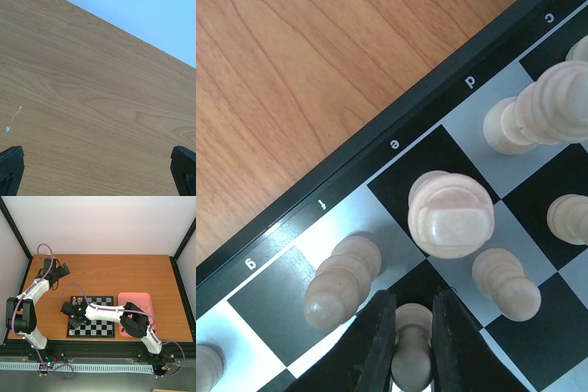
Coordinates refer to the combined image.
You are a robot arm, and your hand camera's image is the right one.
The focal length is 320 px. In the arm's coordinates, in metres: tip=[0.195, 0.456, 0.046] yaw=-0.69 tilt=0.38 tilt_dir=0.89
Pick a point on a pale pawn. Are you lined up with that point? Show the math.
Pale pawn: pixel (413, 360)
Going straight down, the gripper lands at: (417, 305)
Offset right in the picture ≈ -0.001 m
Offset up in the picture ≈ -0.007 m
Picture right, in the arm's axes = (cos(yaw), sin(yaw)) = (cos(-0.69), sin(-0.69)) = (0.771, -0.637)
Picture up, in the arm's axes = (-sin(yaw), cos(yaw)) = (0.637, 0.771)
Move = offset right × picture right + offset up × picture up = -0.001 × (0.771, -0.637) + (-0.007) × (0.637, 0.771) = (-0.005, -0.005) m
Goal = tip + move = (0.195, 0.456) + (-0.005, -0.005) = (0.190, 0.451) m
Distance to move = √((-0.005)² + (-0.005)²) = 0.007 m
Lined up (within 0.02 m)? 0.007 < 0.02, so yes
